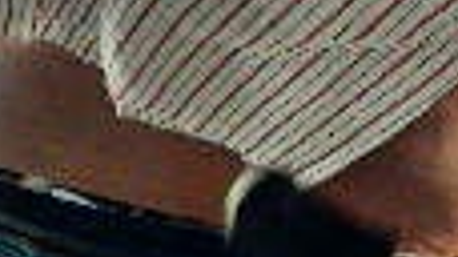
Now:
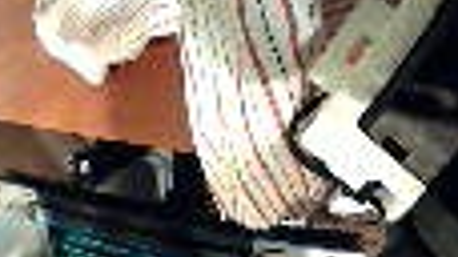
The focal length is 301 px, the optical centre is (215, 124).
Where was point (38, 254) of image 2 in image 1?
out of view
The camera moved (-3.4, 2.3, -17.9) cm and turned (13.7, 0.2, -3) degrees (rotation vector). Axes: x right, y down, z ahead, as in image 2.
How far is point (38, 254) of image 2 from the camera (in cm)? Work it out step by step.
Match in image 1: out of view, so can't triangulate
Depth: about 44.8 cm
